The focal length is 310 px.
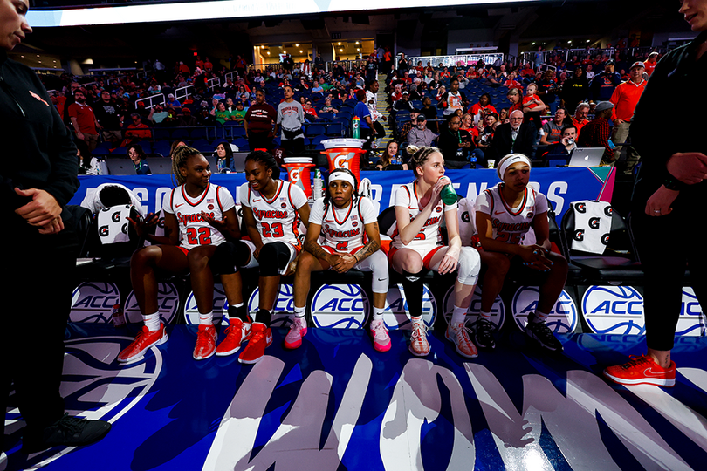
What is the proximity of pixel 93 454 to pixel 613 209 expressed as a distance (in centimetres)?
445

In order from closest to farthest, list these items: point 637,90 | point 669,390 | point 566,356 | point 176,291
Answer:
point 669,390 → point 566,356 → point 176,291 → point 637,90

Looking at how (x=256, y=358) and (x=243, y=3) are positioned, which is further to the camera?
(x=243, y=3)

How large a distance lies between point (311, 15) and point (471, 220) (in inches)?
445

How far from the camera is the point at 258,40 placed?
22.8 meters

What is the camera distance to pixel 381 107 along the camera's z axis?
13211 mm

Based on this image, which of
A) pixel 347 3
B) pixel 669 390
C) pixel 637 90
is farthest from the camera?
pixel 347 3

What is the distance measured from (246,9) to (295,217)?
39.4 ft

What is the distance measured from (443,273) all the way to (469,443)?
1.09 m

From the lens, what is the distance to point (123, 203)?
3541 millimetres

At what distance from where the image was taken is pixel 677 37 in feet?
65.0

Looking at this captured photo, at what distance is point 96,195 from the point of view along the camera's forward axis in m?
3.76

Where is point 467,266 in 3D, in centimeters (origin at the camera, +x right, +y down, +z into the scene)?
(86, 23, 234)

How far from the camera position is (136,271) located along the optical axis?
2.44m

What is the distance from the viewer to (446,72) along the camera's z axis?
15.6 m

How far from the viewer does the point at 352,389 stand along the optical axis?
2.02 m

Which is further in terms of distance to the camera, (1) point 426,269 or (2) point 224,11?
(2) point 224,11

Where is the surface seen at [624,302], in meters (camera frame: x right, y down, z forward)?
(2.36, 0.58, 2.71)

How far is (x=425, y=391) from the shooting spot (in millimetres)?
1989

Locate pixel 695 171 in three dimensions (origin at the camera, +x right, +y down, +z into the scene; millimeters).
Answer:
(1580, -297, 1435)

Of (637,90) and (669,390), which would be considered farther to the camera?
(637,90)

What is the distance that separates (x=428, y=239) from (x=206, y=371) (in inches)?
79.2

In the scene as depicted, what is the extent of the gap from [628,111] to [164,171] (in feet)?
27.2
